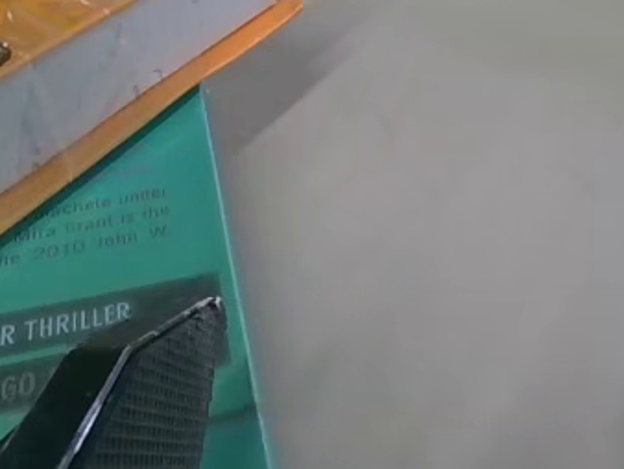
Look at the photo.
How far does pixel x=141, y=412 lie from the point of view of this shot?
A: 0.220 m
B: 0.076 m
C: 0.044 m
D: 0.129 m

B: 0.076 m

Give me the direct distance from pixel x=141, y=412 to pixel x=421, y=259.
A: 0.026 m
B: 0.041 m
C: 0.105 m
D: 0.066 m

C: 0.105 m

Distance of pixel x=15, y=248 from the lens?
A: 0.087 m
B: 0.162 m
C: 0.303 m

B: 0.162 m

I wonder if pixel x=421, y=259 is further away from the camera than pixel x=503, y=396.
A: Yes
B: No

A: Yes

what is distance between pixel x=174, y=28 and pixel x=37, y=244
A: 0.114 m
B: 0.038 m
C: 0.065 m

C: 0.065 m

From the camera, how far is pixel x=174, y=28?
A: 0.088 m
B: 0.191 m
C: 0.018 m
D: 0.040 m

B: 0.191 m

